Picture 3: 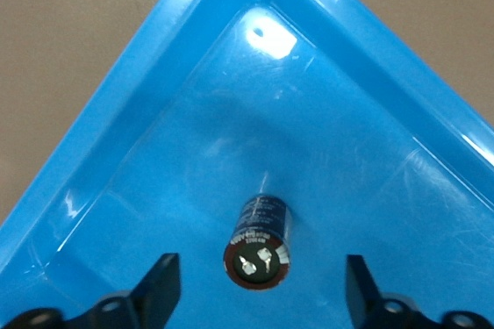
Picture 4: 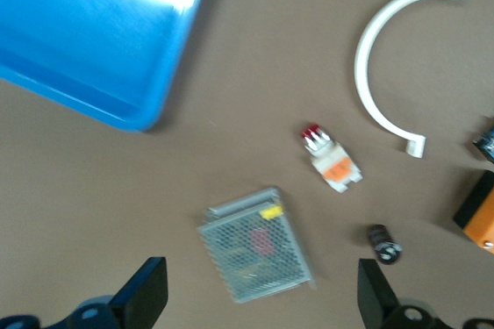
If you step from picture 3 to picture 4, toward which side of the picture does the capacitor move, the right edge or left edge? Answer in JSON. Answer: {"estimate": "right edge"}
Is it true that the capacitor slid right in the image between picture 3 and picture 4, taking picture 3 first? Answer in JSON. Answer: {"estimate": "yes"}
